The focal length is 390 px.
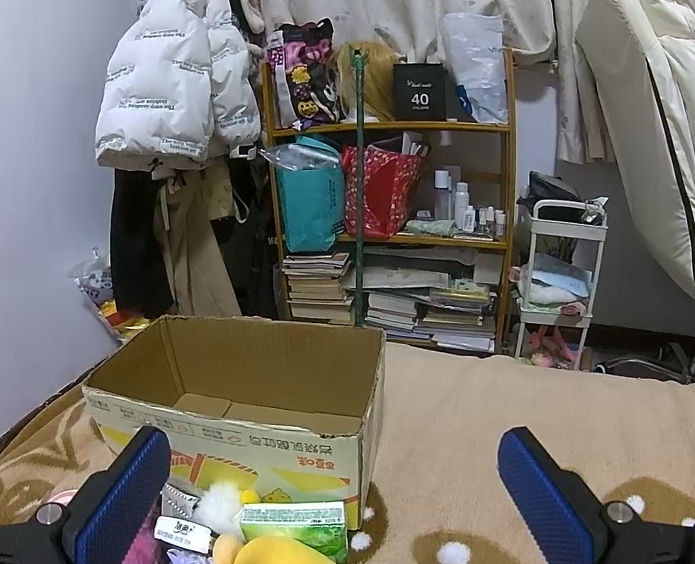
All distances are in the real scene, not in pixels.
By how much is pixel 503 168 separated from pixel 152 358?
1128 mm

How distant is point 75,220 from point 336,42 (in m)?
1.008

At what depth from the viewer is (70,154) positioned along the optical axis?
0.976 metres

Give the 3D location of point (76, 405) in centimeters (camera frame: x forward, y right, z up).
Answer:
(43.9, -39.1, -16.9)

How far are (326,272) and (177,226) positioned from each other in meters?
0.468

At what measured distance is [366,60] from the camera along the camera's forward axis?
0.961 m

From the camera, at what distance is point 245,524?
224 mm

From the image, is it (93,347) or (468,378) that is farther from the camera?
(93,347)

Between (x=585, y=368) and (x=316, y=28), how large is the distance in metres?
1.322

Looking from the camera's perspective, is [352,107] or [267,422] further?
[352,107]

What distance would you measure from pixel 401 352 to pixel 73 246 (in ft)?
3.635

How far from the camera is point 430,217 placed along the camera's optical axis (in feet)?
3.887

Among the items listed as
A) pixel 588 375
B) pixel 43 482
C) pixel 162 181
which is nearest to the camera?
pixel 43 482

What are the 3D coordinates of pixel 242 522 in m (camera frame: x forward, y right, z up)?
(0.225, -0.073, -0.166)

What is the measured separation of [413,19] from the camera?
961mm

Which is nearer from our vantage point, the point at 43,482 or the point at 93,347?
the point at 43,482

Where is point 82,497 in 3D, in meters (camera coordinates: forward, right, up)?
(0.061, -0.058, -0.046)

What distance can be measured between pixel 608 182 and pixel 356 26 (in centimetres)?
96.2

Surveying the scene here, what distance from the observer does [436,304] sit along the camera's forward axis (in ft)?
3.733

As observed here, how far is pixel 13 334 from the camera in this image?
0.840 metres

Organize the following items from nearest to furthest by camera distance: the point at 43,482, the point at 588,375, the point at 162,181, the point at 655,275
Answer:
the point at 43,482, the point at 588,375, the point at 162,181, the point at 655,275

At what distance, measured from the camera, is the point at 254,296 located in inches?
49.21

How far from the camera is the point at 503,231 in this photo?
1.044 m
